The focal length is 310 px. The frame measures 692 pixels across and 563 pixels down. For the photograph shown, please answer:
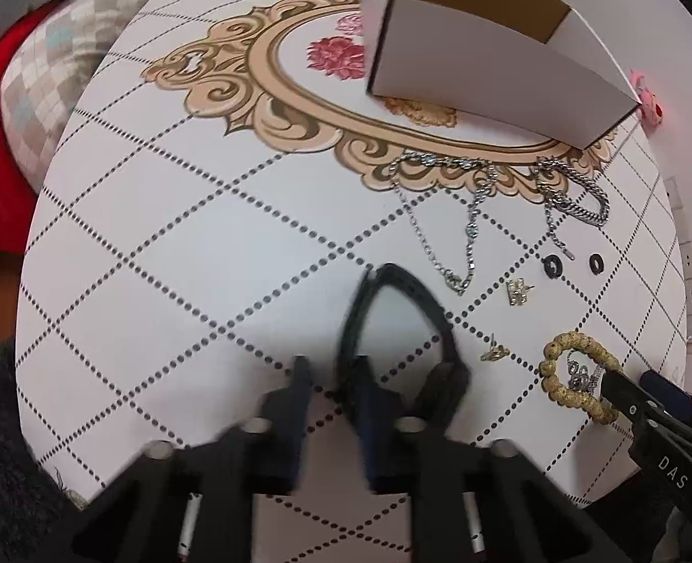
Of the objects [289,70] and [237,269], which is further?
[289,70]

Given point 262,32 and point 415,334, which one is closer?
point 415,334

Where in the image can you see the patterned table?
(164,253)

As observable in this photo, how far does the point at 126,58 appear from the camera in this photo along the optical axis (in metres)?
0.147

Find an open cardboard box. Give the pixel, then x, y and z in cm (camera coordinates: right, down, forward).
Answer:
(494, 74), at (8.3, -11.2, 13.0)

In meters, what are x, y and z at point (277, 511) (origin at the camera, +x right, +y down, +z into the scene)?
(-0.030, 0.106, 0.113)

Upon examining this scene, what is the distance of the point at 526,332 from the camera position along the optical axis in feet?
0.469

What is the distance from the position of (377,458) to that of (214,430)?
0.082m

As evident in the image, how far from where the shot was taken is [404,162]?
0.152 meters

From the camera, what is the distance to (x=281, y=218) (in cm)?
13.8

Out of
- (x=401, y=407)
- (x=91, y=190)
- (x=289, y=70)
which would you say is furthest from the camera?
(x=289, y=70)

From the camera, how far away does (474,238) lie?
0.485 feet

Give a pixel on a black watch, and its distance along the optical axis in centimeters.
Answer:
[395, 325], 13.6 centimeters

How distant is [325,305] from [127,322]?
95mm

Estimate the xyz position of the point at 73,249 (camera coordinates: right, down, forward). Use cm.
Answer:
(-14.7, -1.8, 12.1)

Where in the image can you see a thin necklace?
(454, 221)

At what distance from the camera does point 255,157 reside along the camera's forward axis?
0.467 feet

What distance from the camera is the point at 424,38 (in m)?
0.113

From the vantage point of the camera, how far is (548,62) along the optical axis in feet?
0.355

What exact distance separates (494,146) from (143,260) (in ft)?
0.665

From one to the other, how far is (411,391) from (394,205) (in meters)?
0.087
